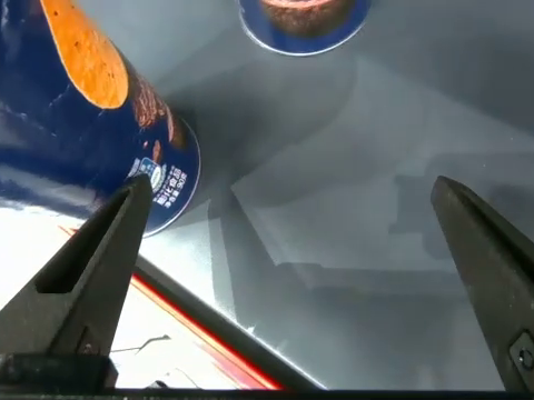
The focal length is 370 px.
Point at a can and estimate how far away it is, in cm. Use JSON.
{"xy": [294, 27], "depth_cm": 16.0}
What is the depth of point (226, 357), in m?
0.150
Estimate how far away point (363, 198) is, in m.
0.156
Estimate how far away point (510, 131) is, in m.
0.154
